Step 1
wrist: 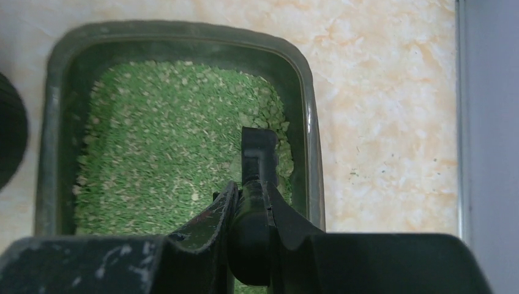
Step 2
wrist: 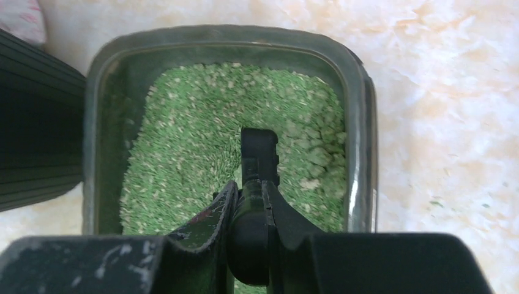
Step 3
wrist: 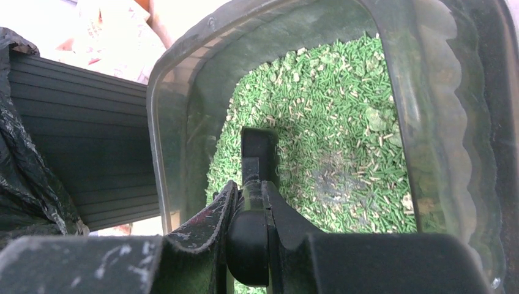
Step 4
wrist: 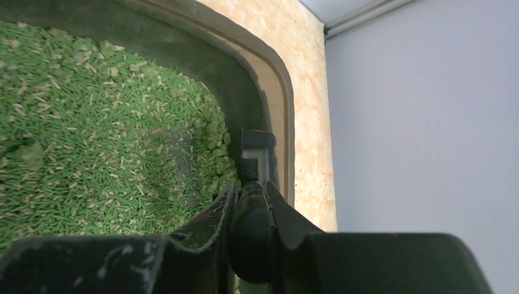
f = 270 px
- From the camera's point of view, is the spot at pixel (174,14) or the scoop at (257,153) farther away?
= scoop at (257,153)
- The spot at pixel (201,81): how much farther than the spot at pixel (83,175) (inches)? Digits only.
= 3.9
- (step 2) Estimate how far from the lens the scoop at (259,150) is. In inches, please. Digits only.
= 7.4
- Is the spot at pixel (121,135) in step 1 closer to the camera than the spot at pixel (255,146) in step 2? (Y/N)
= N
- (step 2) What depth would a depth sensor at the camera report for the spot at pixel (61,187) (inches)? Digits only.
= 11.8
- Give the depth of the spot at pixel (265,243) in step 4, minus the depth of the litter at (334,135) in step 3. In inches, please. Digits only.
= -4.8
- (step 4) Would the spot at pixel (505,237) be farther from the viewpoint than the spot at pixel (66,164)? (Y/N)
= Y
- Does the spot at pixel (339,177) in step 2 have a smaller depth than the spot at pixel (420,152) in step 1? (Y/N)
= Y
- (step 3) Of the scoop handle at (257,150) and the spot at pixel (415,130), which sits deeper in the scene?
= scoop handle at (257,150)
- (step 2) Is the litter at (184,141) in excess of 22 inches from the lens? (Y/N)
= N
